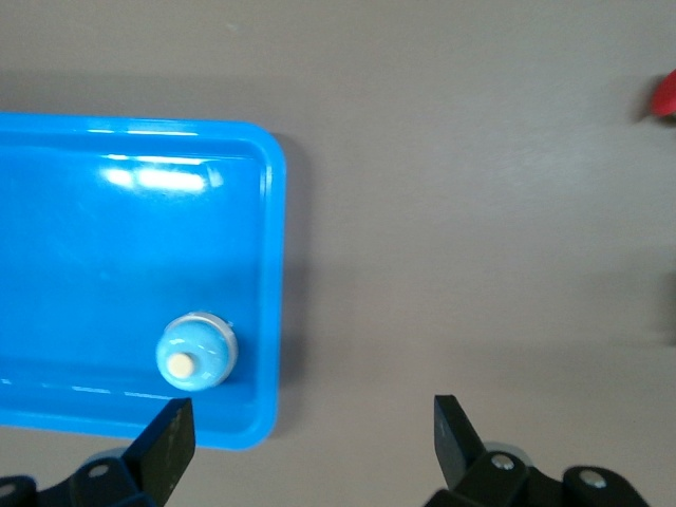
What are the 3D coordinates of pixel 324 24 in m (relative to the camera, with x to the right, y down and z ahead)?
(-0.012, -0.182, 0.322)

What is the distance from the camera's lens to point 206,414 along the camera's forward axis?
35.0 centimetres

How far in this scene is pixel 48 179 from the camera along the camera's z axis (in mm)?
351

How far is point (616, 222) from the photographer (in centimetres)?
31.7

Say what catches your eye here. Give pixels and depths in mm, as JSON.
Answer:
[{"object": "blue tray", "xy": [127, 169], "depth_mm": 344}]

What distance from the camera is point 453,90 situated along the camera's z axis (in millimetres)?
318

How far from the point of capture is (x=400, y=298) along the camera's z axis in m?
0.338

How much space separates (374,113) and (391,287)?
0.141 meters

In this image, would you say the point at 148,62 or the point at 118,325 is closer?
the point at 148,62

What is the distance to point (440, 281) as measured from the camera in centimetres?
33.4

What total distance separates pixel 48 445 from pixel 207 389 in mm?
175

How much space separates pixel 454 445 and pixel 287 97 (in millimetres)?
289

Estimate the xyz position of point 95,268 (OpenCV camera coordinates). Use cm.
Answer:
(-21.5, 1.2, 35.6)

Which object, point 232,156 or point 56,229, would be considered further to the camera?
point 56,229

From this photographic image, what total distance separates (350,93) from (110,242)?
0.240 m

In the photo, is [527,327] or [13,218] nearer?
[527,327]

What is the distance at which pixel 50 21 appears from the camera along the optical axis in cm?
34.1

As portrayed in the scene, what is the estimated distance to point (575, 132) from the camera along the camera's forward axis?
1.027 ft
